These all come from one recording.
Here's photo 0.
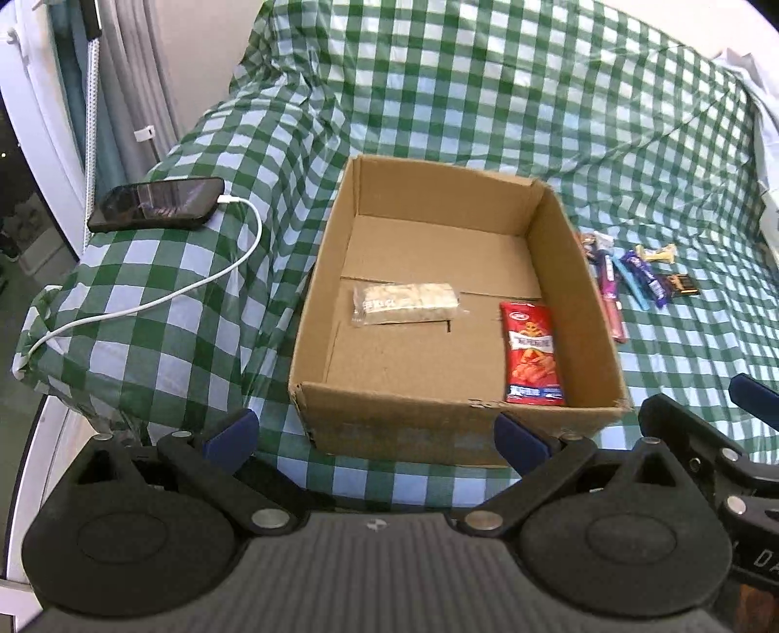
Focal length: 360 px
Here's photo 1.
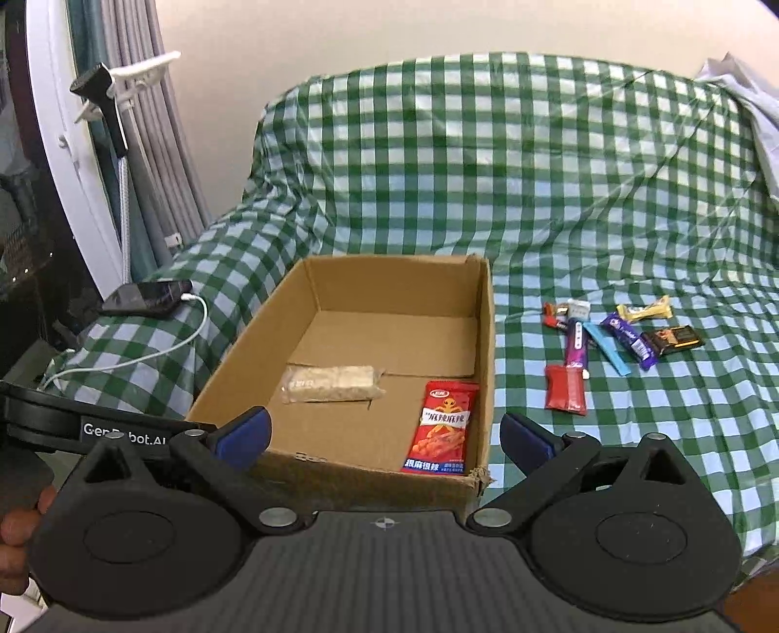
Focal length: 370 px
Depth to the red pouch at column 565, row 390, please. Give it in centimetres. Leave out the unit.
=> 41.5
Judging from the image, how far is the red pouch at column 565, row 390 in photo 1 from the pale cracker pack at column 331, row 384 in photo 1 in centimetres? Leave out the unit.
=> 29.0
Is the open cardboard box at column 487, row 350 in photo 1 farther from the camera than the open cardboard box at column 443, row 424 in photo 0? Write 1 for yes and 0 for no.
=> 1
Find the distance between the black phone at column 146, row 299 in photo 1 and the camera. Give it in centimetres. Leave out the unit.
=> 42.9
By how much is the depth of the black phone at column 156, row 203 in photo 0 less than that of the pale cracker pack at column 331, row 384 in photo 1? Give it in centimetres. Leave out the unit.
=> 11.8
